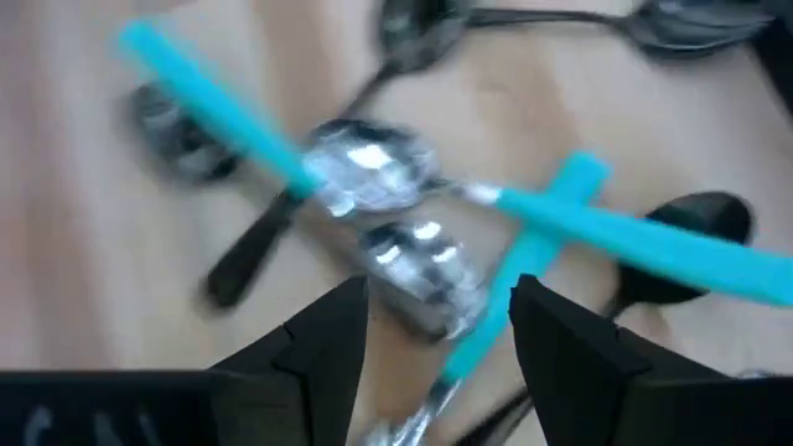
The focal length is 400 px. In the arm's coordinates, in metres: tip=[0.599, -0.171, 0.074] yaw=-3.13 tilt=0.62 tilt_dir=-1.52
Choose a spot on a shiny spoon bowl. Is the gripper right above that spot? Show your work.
Shiny spoon bowl: at (415, 263)
Where the gripper would land: (433, 304)
Offset right in the image ≈ -0.007 m
Offset up in the image ≈ 0.016 m
Image right, in the arm's axes = (cos(yaw), sin(yaw)) = (cos(-3.13), sin(-3.13)) = (-1.000, -0.012)
Image up, in the arm's axes = (-sin(yaw), cos(yaw)) = (0.012, -1.000)
Move = offset right × image right + offset up × image up = -0.007 × (-1.000, -0.012) + 0.016 × (0.012, -1.000) = (0.007, -0.016) m
Target = tip + move = (0.599, -0.171) + (0.007, -0.016) = (0.606, -0.187) m
Length of the move = √(0.007² + (-0.016)²) = 0.017 m
Lined up (within 0.02 m)? 0.017 < 0.02, so yes
